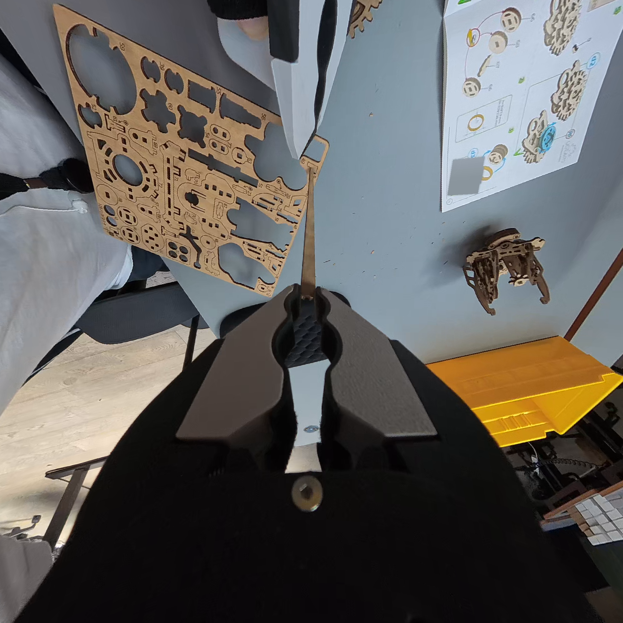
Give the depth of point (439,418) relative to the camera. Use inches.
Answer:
2.7 inches
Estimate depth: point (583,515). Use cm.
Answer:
231.8 centimeters
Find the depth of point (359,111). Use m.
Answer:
0.222 meters
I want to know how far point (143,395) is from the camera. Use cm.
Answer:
158.5 centimeters
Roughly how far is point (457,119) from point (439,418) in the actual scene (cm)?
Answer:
27.7 centimeters
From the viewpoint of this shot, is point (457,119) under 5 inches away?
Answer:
no
